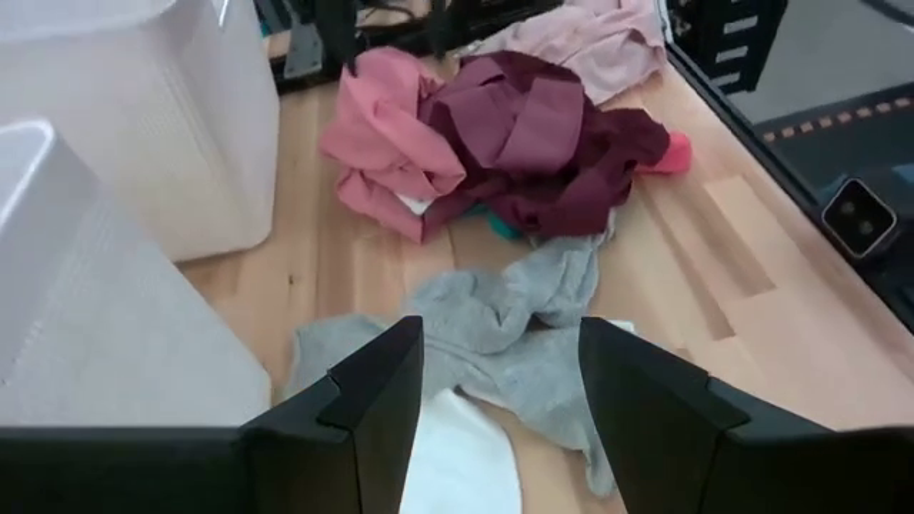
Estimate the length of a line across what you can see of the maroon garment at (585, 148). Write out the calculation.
True span ≈ 17.7 cm
Endpoints: (444, 138), (663, 154)
Apparent span = √((663 - 444)² + (154 - 138)²) = 220 px
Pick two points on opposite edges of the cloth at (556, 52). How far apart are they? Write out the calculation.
True span ≈ 20.4 cm
Endpoints: (471, 52), (664, 52)
Apparent span = 664 - 471 = 193 px
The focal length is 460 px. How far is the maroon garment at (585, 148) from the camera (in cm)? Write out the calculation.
Depth = focal length · true span / apparent span = 460 · 17.7 / 220 = 37.0 cm
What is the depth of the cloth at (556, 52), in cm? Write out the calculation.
Depth = focal length · true span / apparent span = 460 · 20.4 / 193 = 48.6 cm
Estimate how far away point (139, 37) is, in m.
0.267
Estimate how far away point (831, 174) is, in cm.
134.1
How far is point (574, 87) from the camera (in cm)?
41.6
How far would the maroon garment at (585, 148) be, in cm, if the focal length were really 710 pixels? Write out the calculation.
Depth = focal length · true span / apparent span = 710 · 17.7 / 220 = 57.1 cm
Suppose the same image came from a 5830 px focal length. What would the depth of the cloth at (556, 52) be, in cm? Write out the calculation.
Depth = focal length · true span / apparent span = 5830 · 20.4 / 193 = 616.2 cm
